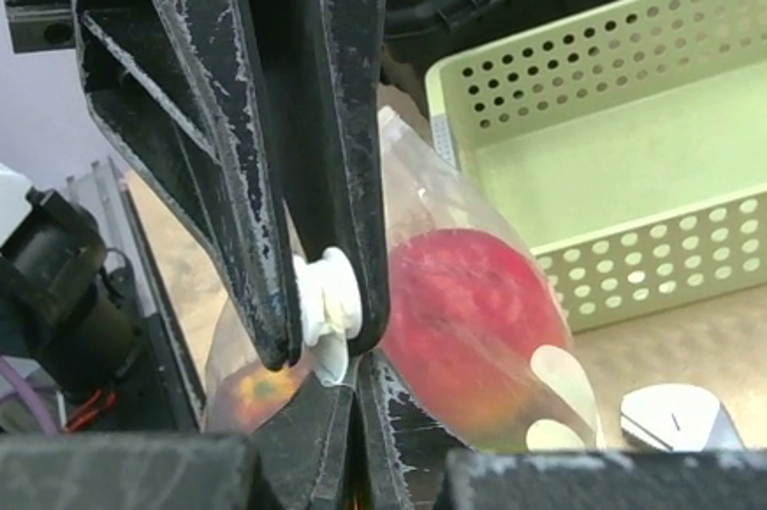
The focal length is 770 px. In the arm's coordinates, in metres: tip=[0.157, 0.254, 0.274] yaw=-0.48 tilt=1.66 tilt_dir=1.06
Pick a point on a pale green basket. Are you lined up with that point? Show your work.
Pale green basket: pixel (718, 138)
Spot straight below the gripper: (354, 361)
Error right in the image ≈ 0.167 m
Error up in the image ≈ 0.327 m
Image right, in the arm's axes = (cos(yaw), sin(yaw)) = (cos(-0.48), sin(-0.48)) = (0.887, -0.462)
Image up, in the arm's axes = (-sin(yaw), cos(yaw)) = (0.462, 0.887)
Move = error right · image right + error up · image up = 0.167 · (0.887, -0.462) + 0.327 · (0.462, 0.887) = (0.299, 0.213) m
Goal = tip + move = (0.157, 0.254) + (0.299, 0.213) = (0.456, 0.467) m
Length of the move = √(0.299² + 0.213²) = 0.367 m
Lined up (within 0.02 m)? 0.367 ≥ 0.02, so no
